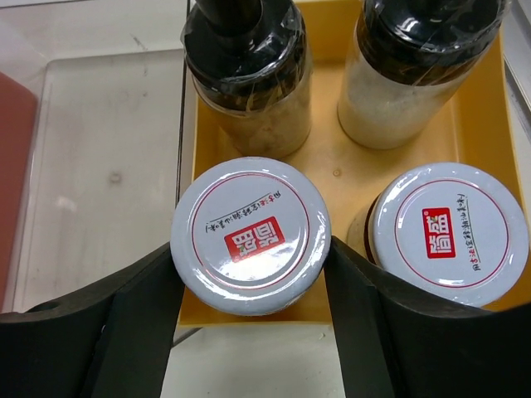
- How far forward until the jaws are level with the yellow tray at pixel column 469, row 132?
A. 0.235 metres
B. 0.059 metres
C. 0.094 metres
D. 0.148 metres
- C. 0.094 metres
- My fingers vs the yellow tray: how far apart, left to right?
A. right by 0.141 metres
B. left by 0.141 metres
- A. right by 0.141 metres
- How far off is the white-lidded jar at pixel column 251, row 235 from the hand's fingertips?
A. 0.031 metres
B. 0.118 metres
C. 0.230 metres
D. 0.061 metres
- A. 0.031 metres
